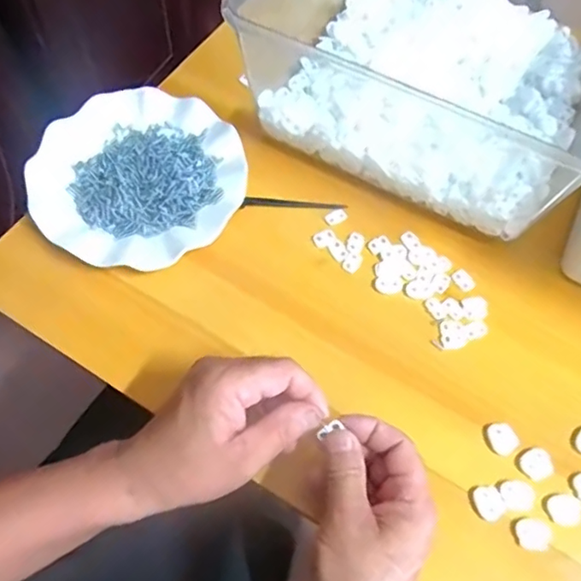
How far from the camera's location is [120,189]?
0.488m

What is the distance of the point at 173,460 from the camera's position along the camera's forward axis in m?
0.325

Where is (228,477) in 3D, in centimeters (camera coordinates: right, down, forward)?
(-3.6, 10.9, 33.0)

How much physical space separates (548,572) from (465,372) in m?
0.146

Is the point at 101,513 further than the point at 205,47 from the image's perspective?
No

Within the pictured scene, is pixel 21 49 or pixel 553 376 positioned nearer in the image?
pixel 553 376

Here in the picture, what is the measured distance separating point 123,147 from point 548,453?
0.437 metres

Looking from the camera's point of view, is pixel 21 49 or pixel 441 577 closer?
pixel 441 577

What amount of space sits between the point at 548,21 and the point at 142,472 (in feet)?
1.842

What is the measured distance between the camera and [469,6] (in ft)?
1.854

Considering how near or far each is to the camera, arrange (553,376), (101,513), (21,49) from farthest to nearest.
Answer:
(21,49) > (553,376) > (101,513)

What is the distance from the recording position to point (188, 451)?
325mm

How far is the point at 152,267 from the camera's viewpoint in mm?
459

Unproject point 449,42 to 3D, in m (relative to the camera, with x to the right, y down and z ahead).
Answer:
(0.158, -0.246, 0.560)

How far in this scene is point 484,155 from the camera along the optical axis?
0.482 m

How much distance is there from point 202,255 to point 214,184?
0.236 feet

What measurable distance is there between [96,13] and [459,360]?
707 mm

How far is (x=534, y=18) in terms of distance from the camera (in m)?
0.565

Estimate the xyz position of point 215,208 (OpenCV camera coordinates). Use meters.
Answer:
(-0.064, -0.070, 0.485)

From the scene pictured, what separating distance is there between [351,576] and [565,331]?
27.9cm

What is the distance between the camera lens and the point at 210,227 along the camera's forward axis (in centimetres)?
47.5

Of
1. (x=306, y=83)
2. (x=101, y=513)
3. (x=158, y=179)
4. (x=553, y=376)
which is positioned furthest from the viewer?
(x=306, y=83)

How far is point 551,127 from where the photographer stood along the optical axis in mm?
487
